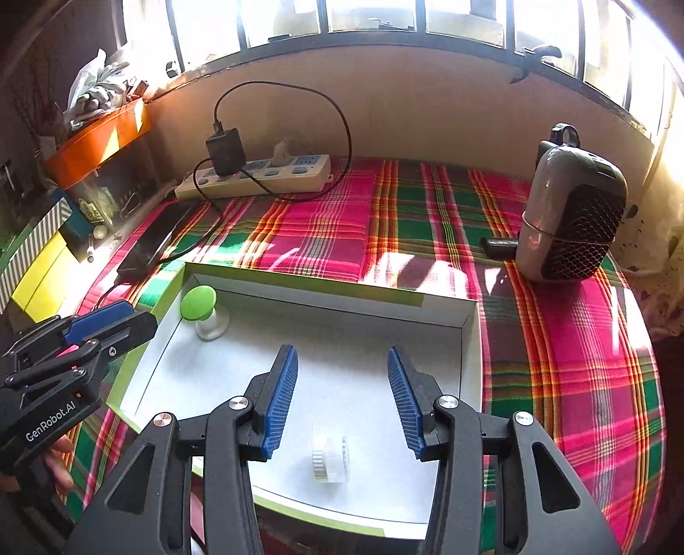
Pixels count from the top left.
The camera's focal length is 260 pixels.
- the shallow white box @ <468, 342> / the point at <339, 91> distance: 37.8 cm
- the small white ridged cap @ <330, 459> / the point at <384, 461> distance: 3.7 cm
- the point at <279, 187> / the point at <253, 465> distance: 31.4 cm
- the point at <269, 494> / the point at <269, 293> distance: 15.0 cm
- distance from camera to the shallow white box @ <468, 342>: 15.9 cm
- the small white ridged cap @ <330, 459> range from camera: 11.6 cm
- farther of the point at <253, 465> and the point at <488, 104>: the point at <488, 104>
- closest between the point at <269, 494> and the point at <279, 187>: the point at <269, 494>
